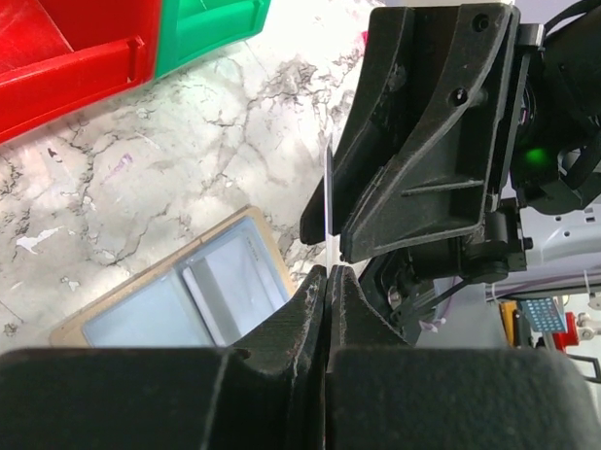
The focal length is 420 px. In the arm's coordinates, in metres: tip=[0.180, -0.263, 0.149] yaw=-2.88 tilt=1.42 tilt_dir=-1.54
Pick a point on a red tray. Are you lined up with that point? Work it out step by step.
Red tray: pixel (47, 44)
Spot straight below the gripper: (120, 316)
Gap right in the picture: about -0.070 m
Gap up in the picture: about 0.125 m
Picture right, in the arm's axes = (cos(yaw), sin(yaw)) = (cos(-2.88), sin(-2.88)) = (-0.966, -0.259)
Picture up, in the arm's axes = (-sin(yaw), cos(yaw)) = (0.259, -0.966)
Move = gap right * picture right + gap up * picture up = -0.070 * (-0.966, -0.259) + 0.125 * (0.259, -0.966) = (0.100, -0.103) m
New position = tip + move = (0.180, -0.263) + (0.100, -0.103) = (0.280, -0.366) m
Distance to move = sqrt(0.100^2 + (-0.103)^2) = 0.144 m
Lined up (within 0.02 m)? 0.144 >= 0.02, so no
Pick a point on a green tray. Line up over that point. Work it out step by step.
Green tray: pixel (213, 12)
Spot straight below the gripper: (120, 316)
Gap right in the picture: about -0.010 m (measured in the arm's xy plane; from this camera angle, the point appears right of the landing spot)
Gap up in the picture: about 0.180 m
Picture right, in the arm's axes = (cos(yaw), sin(yaw)) = (cos(-2.88), sin(-2.88)) = (-0.966, -0.259)
Picture up, in the arm's axes = (-sin(yaw), cos(yaw)) = (0.259, -0.966)
Move = gap right * picture right + gap up * picture up = -0.010 * (-0.966, -0.259) + 0.180 * (0.259, -0.966) = (0.056, -0.171) m
New position = tip + move = (0.180, -0.263) + (0.056, -0.171) = (0.236, -0.434) m
Distance to move = sqrt(0.056^2 + (-0.171)^2) = 0.180 m
Lined up before the move (within 0.02 m)? 0.180 >= 0.02, so no
